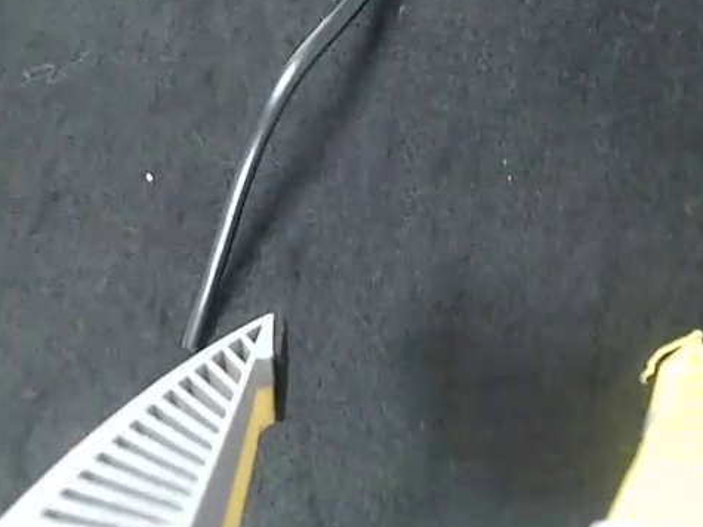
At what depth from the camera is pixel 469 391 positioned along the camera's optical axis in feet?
0.534

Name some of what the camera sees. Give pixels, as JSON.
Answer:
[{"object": "black cord", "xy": [262, 135]}]

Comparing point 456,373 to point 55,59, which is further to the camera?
point 55,59

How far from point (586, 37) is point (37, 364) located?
167 mm

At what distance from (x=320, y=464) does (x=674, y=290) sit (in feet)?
0.300

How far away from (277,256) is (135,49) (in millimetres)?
76

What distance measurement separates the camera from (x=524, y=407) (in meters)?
0.160

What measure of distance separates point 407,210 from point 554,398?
0.182 ft

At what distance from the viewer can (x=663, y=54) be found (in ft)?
0.548

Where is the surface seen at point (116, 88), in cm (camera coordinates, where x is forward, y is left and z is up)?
(18.9, 6.8, 5.1)

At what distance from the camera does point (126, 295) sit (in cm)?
17.9

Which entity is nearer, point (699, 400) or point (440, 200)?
point (699, 400)

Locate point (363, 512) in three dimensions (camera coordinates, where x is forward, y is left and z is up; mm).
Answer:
(162, -3, -58)

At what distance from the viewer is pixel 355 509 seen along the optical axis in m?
0.163

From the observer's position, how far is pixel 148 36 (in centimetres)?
19.0

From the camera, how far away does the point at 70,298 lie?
18.2 centimetres

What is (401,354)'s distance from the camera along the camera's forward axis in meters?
0.166
